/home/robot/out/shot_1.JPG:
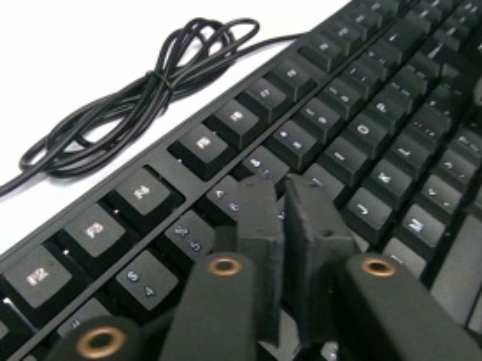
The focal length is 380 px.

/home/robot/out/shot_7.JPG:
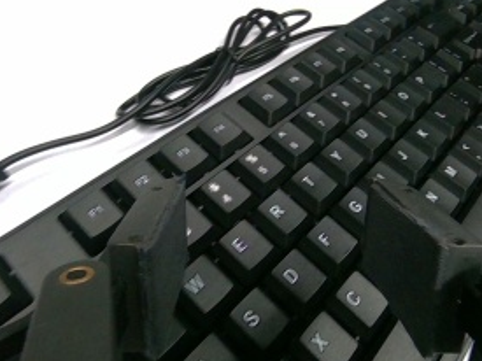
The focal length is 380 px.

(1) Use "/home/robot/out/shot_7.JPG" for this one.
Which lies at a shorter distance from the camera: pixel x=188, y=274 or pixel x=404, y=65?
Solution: Pixel x=188, y=274
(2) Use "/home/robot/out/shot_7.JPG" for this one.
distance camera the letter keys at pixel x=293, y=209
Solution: Approx. 5.3 in
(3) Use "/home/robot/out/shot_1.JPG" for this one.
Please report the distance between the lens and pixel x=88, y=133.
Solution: Approx. 6.1 in
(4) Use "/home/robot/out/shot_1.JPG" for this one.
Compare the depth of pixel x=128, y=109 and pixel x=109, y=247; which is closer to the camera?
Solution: Pixel x=109, y=247
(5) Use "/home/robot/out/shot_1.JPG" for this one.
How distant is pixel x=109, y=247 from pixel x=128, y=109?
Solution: Approx. 2.9 in
